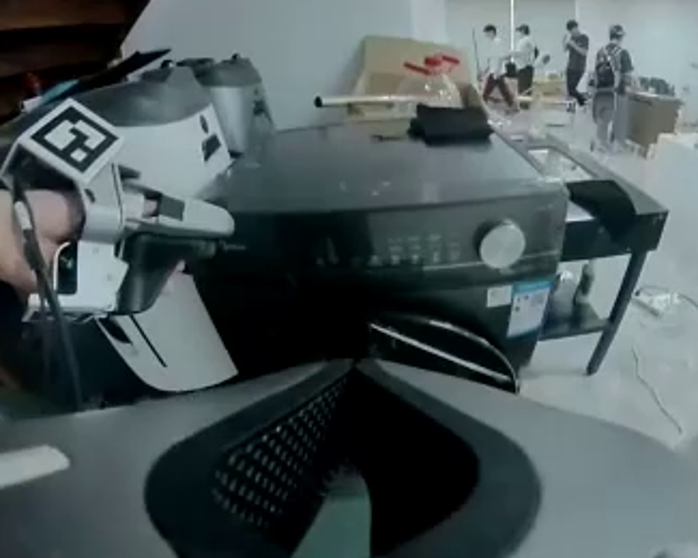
- Point <65, 159> or point <153, 20>, farther from camera?
- point <153, 20>
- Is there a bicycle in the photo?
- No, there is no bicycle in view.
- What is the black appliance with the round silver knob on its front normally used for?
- It is normally used for washing or drying clothes.
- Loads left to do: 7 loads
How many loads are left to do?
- There are 7 loads left to do.
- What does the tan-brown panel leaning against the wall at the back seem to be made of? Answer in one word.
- Cardboard
- From this vantage point, how far off is the spot at <441, 346>?
- around 49.7 centimeters
